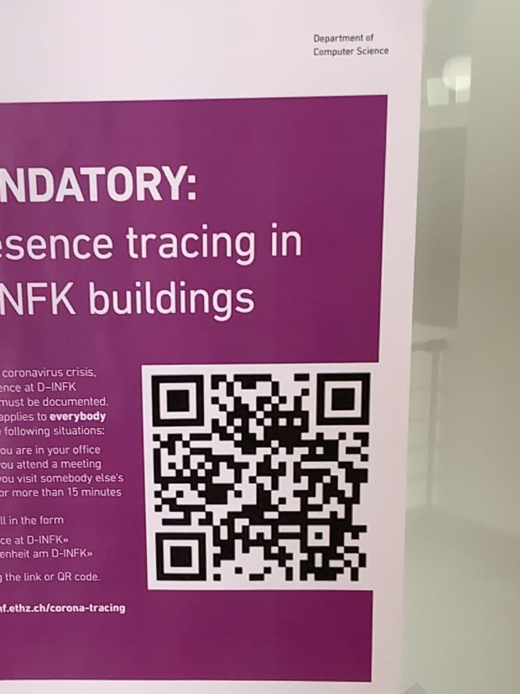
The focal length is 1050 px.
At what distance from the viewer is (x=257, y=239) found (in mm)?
403

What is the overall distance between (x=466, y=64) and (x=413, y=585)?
0.45 meters

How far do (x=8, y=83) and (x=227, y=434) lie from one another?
156 mm

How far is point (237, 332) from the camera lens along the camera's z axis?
0.41 m

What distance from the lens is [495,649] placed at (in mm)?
928

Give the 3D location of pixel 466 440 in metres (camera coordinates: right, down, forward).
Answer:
(0.18, 0.08, 0.92)

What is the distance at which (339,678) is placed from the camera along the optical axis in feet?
1.42

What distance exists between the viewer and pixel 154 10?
40 cm

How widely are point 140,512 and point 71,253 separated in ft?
0.35

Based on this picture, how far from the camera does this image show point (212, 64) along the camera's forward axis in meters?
0.39

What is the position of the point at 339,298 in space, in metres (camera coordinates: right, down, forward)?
(0.03, -0.02, 0.41)

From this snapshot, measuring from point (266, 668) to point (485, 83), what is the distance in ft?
1.94

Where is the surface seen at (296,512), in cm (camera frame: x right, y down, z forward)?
(1, 7, 42)

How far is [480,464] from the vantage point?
913mm

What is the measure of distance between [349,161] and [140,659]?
0.22 meters

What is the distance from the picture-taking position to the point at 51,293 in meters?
0.40

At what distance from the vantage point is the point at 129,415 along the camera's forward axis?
411 millimetres
